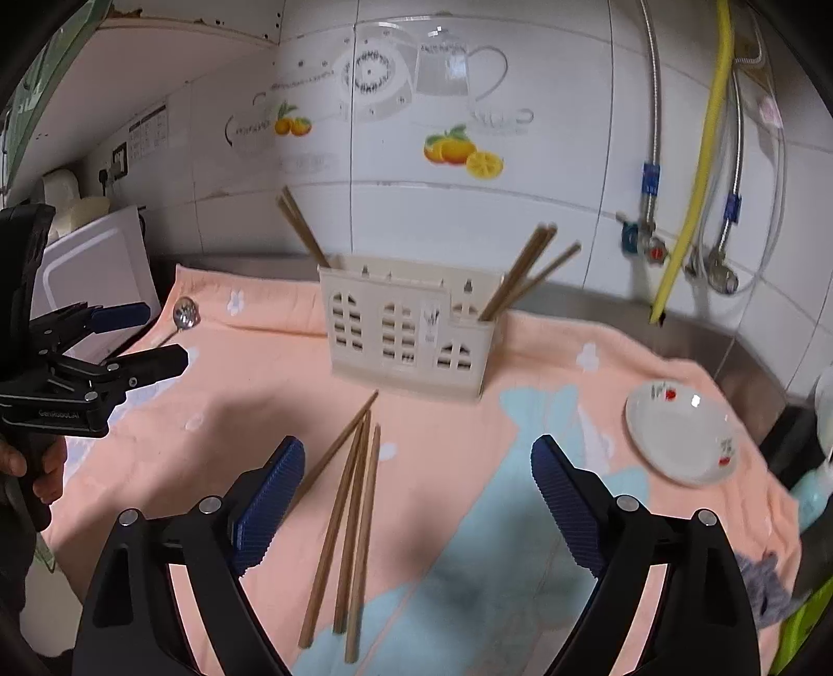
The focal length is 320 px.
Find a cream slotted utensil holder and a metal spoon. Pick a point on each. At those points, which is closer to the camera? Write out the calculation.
Cream slotted utensil holder: at (406, 333), depth ≈ 33.3 cm
Metal spoon: at (186, 314), depth ≈ 48.3 cm
Depths: 33.3 < 48.3
Closer to the camera: cream slotted utensil holder
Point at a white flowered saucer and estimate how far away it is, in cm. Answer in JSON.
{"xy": [682, 431], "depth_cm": 30.5}
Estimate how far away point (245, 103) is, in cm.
32.9
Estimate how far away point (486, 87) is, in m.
0.279
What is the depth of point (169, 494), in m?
0.229
